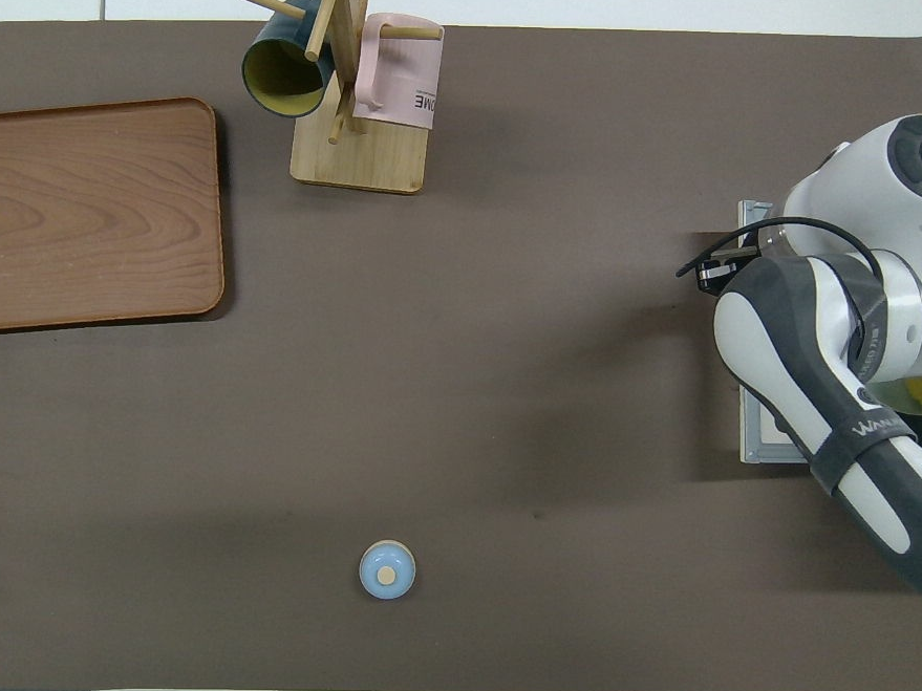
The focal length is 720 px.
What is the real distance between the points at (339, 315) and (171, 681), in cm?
45.9
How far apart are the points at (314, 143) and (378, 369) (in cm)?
28.4
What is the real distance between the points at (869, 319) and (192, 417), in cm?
67.9
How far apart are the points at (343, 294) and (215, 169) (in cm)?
21.4
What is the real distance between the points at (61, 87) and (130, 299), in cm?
28.0
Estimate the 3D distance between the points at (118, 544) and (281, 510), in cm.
19.0
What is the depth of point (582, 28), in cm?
88.6
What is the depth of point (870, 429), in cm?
42.3
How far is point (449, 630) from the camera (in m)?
0.820
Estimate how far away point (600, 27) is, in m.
0.886
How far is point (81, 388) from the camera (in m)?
0.843
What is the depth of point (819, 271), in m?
0.491
